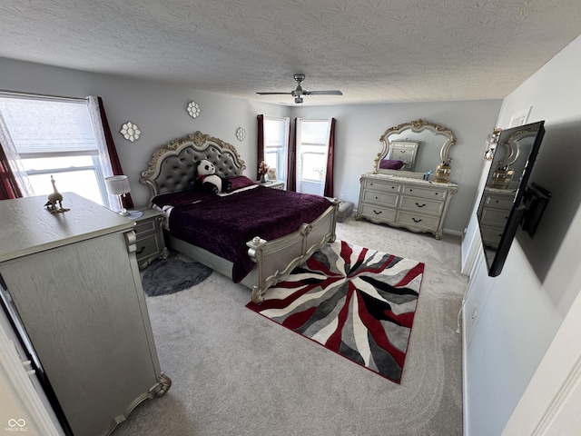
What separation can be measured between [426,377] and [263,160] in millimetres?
4369

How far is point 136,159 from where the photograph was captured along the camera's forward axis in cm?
324

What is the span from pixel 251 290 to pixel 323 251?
4.58 feet

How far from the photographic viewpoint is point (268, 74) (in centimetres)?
244

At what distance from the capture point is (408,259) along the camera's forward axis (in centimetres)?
346

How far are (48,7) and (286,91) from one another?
268 cm

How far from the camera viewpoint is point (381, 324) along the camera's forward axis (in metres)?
2.28

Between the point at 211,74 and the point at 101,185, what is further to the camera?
the point at 101,185

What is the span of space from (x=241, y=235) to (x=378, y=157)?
3491 mm

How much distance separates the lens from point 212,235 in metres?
2.65

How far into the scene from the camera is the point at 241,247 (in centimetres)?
239

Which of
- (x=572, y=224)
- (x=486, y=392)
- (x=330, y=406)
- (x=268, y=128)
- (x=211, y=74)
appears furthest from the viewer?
(x=268, y=128)

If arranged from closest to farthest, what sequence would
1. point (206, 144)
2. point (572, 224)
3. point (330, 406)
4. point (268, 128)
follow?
1. point (572, 224)
2. point (330, 406)
3. point (206, 144)
4. point (268, 128)

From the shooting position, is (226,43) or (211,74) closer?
(226,43)

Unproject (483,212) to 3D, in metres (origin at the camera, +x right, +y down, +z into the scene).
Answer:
(1.41, -0.04, 1.73)

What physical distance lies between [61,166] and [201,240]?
171cm

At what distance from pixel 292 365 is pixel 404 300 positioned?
4.84 ft

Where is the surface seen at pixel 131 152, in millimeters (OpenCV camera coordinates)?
(-2141, -884, 3174)

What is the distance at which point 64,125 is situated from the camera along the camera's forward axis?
8.45 feet

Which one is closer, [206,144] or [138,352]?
[138,352]

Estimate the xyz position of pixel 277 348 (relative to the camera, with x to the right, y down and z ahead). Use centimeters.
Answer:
(-11, 110, 200)

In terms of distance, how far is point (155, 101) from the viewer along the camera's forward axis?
3289 millimetres

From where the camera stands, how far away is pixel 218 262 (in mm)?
2787
